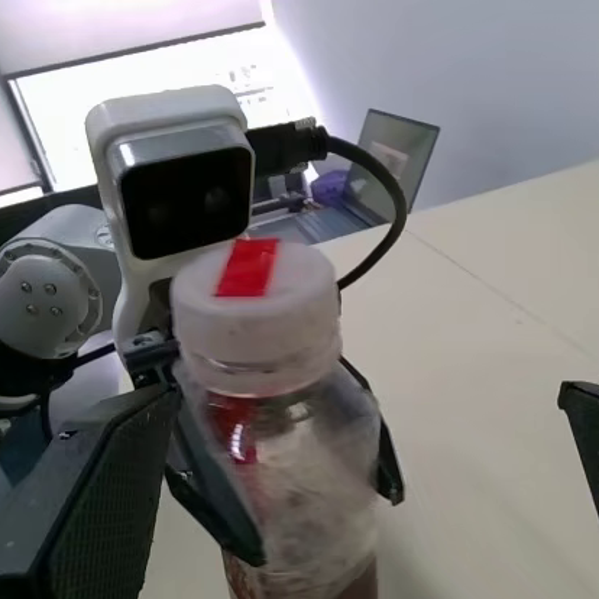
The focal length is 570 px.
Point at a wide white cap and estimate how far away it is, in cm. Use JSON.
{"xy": [272, 343], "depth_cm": 11.7}
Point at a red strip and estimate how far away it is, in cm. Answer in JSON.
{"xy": [251, 266], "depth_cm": 13.6}
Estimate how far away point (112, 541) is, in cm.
7.2
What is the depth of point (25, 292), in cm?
26.4
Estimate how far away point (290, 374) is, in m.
0.124
